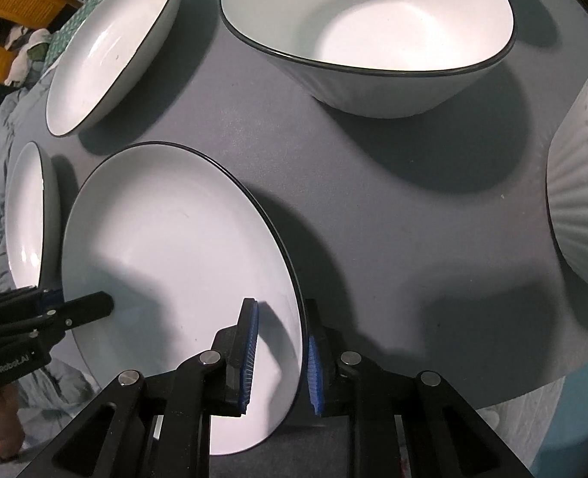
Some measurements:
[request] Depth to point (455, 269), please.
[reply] 116 millimeters
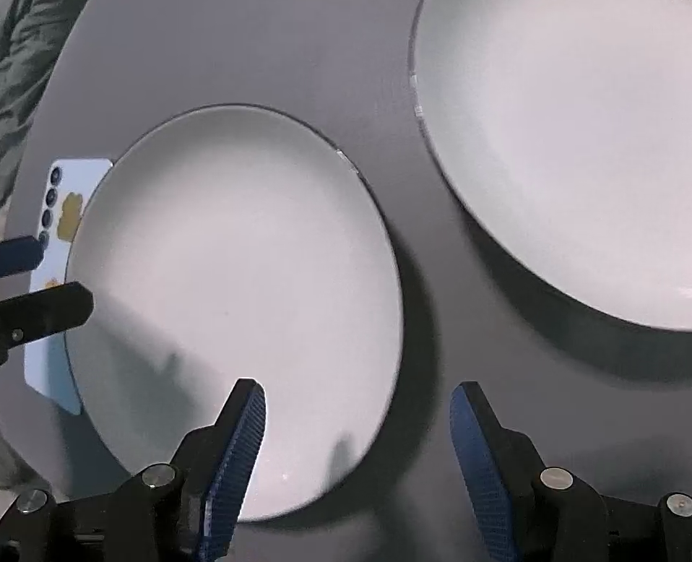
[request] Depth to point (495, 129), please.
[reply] 149 millimeters
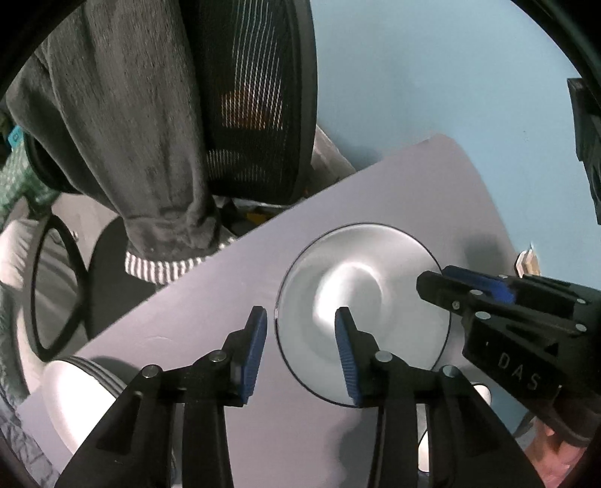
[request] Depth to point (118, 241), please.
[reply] 363 millimeters
